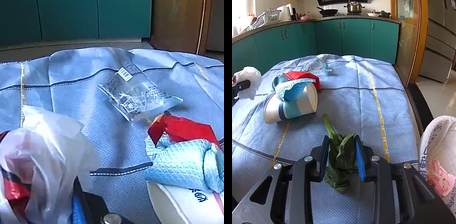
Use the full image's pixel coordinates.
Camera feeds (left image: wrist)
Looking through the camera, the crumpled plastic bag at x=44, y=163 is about 9.4 cm away.
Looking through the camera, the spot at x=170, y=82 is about 36.3 cm away.
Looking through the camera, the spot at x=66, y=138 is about 10.9 cm away.
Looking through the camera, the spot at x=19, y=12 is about 143.2 cm away.
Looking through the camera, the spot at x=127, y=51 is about 43.1 cm away.
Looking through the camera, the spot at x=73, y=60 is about 38.2 cm away.
